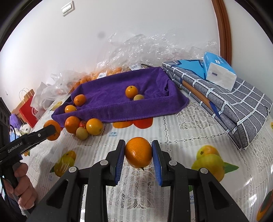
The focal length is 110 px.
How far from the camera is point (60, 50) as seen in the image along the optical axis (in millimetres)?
419

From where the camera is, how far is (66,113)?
0.22m

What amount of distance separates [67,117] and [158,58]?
0.41 meters

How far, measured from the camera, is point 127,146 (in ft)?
0.36

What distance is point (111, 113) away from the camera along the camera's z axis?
0.20 metres

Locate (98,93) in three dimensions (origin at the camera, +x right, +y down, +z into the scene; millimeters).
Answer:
(-140, -80, 342)

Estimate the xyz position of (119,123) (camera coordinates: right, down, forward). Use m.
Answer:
(-0.038, 0.015, 0.212)

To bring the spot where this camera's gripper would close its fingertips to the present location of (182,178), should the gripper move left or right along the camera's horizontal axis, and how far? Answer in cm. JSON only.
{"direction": "right", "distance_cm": 2.9}

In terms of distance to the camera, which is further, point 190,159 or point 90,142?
point 90,142

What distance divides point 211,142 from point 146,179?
4.52 inches

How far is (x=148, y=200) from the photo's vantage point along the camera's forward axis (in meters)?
0.10

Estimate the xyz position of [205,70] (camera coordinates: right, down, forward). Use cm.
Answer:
(20.4, -13.9, 25.2)

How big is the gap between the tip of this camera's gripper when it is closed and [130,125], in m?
0.08

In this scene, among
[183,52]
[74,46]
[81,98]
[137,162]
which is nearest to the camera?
[137,162]

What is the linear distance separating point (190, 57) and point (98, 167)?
0.51 meters

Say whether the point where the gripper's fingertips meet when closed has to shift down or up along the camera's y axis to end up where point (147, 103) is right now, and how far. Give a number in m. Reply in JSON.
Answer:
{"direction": "up", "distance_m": 0.060}

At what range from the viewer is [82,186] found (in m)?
0.06

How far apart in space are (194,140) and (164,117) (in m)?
0.07

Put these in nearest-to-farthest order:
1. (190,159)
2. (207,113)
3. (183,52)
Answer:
(190,159)
(207,113)
(183,52)

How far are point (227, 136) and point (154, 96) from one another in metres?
0.18

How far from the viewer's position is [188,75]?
0.702 ft

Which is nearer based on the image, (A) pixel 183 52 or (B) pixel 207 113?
(B) pixel 207 113

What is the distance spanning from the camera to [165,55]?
396 millimetres

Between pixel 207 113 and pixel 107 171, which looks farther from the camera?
pixel 207 113

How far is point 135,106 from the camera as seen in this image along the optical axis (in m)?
0.20

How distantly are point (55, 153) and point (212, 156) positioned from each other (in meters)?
0.30

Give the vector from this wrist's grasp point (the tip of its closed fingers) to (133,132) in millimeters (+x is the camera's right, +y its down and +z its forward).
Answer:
(-11, -7, 59)
